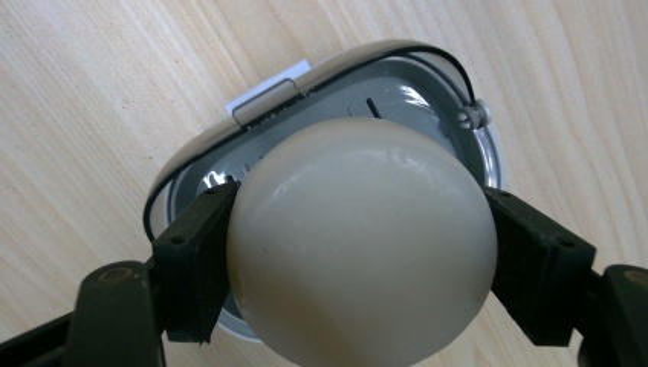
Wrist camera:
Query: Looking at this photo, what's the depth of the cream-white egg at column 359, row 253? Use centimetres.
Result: 7.4
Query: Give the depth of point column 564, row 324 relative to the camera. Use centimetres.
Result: 7.0
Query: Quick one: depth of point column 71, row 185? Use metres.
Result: 0.162
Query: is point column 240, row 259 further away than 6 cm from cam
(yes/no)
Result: Yes.
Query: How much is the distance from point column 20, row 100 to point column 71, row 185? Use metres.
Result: 0.043
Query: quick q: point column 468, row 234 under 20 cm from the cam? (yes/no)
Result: Yes.
